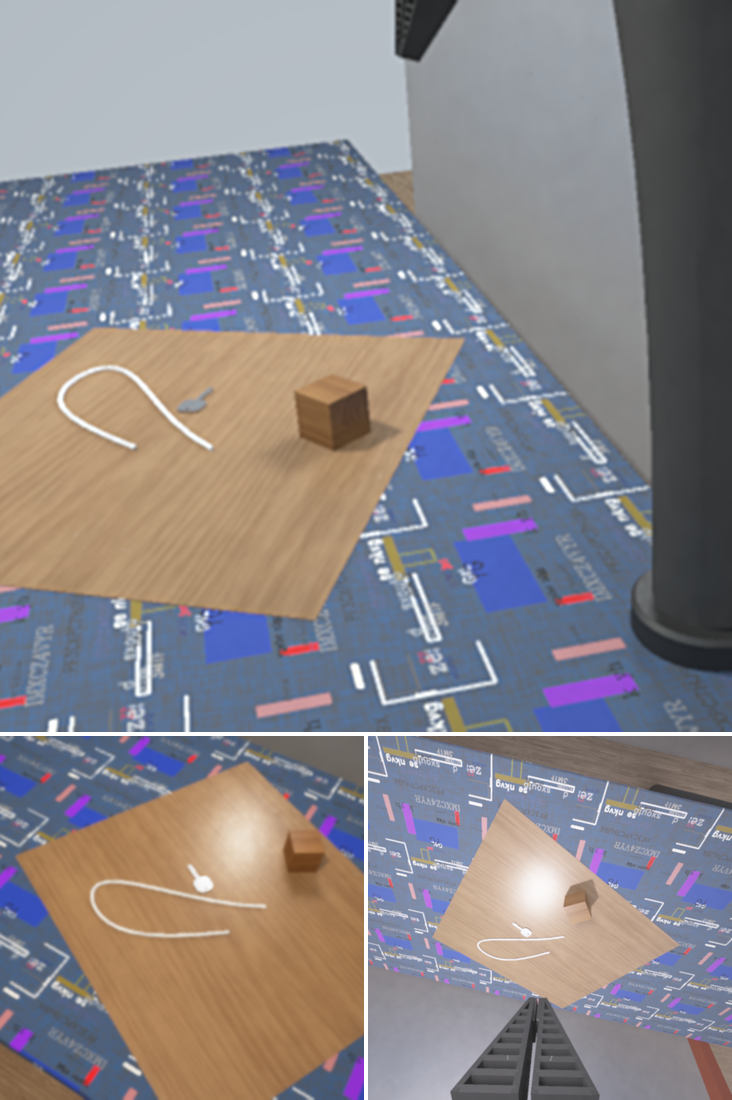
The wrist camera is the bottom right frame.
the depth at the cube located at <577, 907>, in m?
around 0.394 m
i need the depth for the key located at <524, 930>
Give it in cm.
around 50.6 cm
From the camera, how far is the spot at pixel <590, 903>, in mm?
around 437 mm
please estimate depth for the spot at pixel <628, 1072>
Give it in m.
around 0.801 m
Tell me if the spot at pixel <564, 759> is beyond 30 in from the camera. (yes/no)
yes
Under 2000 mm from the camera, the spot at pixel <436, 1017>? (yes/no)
yes
